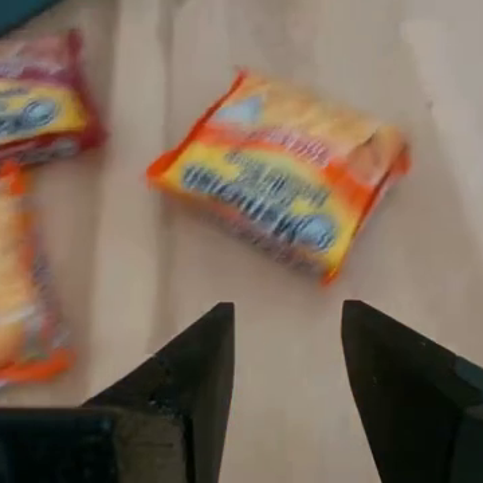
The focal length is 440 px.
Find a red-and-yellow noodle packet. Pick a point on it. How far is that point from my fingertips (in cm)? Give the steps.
Where the fingertips would meet: pixel (287, 319), depth: about 10.9 cm
Red-and-yellow noodle packet: pixel (286, 163), depth: about 25.3 cm
Forward = object depth - fingertip depth = 25.3 - 10.9 = 14.4 cm
Right of the fingertips: about 1.4 cm
Down from the fingertips: about -6.6 cm
Distance = sqrt(forward^2 + right^2 + down^2) = sqrt(14.4^2 + 1.4^2 + (-6.6)^2) = 15.9 cm
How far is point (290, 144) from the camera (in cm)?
26.0
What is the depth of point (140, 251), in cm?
26.8
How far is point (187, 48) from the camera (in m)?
0.351
